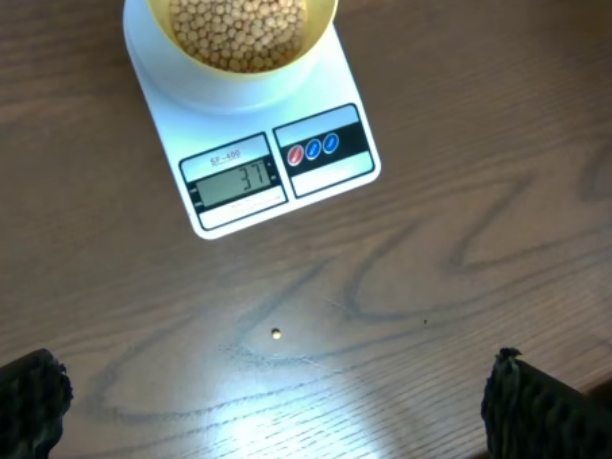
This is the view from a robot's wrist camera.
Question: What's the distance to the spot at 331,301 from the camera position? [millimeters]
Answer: 352 mm

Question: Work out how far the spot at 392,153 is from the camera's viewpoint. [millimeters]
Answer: 366 mm

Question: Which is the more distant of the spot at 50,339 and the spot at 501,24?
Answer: The spot at 501,24

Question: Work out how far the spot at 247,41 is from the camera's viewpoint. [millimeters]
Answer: 298 mm

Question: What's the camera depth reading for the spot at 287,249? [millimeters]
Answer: 347 mm

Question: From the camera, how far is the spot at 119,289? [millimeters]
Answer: 323 mm

